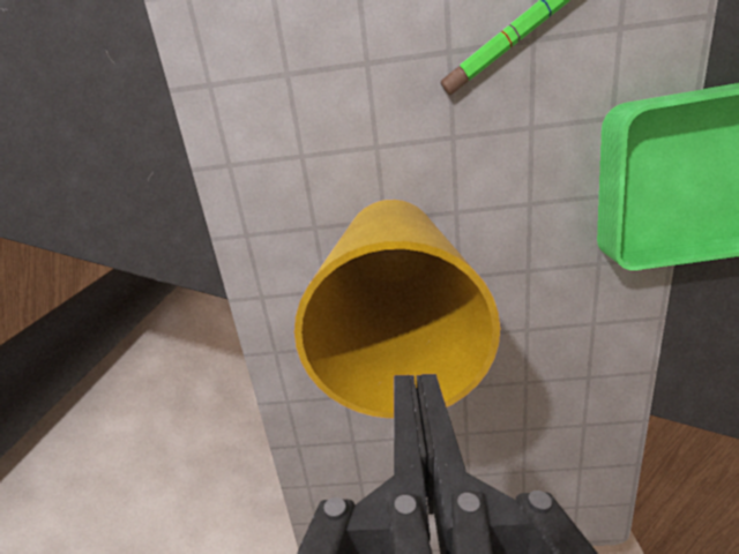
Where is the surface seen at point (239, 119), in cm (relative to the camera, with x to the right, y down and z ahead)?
(-7.4, -9.0, 24.9)

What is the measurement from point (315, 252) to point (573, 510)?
1.005ft

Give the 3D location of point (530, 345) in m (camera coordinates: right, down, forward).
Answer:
(0.112, 0.048, 0.304)

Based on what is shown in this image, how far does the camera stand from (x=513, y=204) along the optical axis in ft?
0.868

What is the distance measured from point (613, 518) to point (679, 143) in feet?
1.004

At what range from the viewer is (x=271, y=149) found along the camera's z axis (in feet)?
0.838

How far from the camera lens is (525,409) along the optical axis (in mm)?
325

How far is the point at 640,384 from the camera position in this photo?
31.4 centimetres

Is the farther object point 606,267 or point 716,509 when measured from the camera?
point 716,509

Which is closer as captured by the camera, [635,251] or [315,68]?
[315,68]

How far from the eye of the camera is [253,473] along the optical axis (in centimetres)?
52.3

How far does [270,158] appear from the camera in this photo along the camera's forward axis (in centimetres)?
25.8

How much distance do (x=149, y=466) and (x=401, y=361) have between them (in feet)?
1.371

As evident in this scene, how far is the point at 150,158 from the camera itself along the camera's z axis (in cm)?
26.0

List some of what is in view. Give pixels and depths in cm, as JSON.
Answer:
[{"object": "cup", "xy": [395, 313], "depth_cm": 25.3}, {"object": "tray", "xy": [670, 179], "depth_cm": 25.3}, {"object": "pencil", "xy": [500, 44], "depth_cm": 22.3}]

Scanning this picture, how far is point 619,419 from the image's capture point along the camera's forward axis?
12.87 inches

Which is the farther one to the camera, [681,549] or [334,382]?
[681,549]

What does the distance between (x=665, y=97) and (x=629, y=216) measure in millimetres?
66
